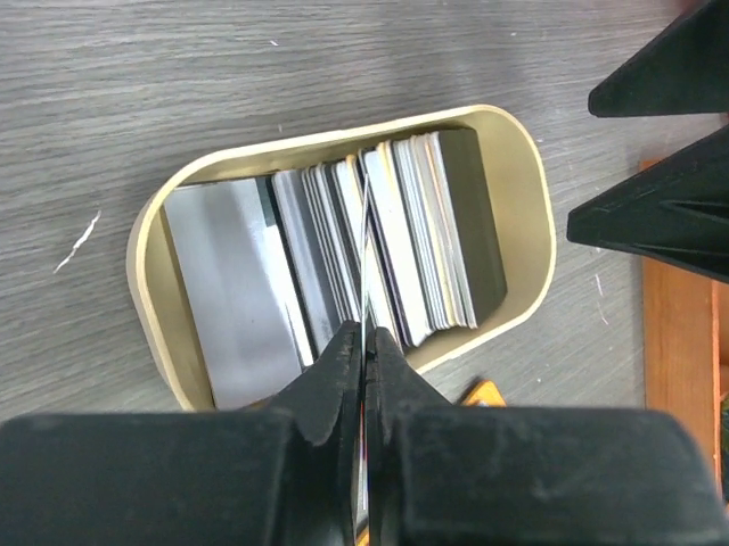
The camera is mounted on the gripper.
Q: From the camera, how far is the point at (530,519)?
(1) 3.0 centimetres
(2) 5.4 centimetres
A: (1)
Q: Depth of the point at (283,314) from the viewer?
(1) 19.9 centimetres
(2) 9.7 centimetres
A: (1)
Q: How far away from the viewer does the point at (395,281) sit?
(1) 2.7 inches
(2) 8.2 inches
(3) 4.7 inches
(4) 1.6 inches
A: (2)
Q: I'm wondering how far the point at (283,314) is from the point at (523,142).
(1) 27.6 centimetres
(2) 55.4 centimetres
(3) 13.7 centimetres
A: (3)
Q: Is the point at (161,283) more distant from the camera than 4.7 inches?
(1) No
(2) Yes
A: (2)
